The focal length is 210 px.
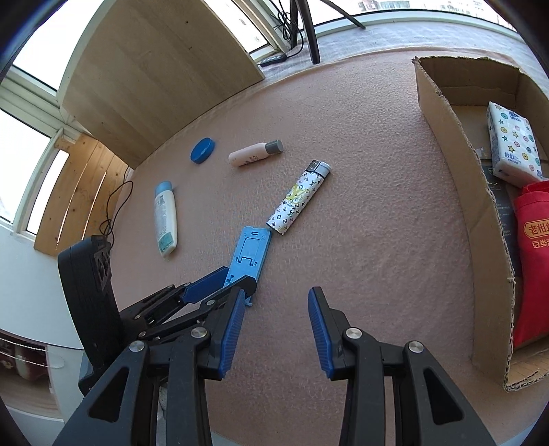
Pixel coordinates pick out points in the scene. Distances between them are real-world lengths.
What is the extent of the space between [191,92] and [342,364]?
0.523m

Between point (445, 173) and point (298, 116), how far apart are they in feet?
0.635

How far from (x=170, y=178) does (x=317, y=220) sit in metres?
0.337

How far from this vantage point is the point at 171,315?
0.178 metres

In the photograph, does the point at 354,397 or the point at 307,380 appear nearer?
the point at 354,397

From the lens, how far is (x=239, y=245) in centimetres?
21.3

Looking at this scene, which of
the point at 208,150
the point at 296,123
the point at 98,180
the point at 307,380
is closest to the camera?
the point at 307,380

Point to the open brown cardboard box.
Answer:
(456, 144)

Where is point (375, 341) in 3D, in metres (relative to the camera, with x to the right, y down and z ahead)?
(0.040, 0.041, 0.071)

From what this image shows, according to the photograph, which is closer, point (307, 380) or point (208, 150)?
point (307, 380)

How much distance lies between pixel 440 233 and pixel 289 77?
0.338m

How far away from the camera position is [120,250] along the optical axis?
0.445m

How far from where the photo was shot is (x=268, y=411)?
151mm

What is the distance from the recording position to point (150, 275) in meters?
0.317

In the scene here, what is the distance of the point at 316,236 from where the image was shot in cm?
18.6

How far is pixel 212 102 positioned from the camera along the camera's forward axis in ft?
1.285

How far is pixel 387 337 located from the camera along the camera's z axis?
13.0 centimetres

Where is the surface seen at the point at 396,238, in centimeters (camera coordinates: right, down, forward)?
(9.5, 0.0, 14.9)
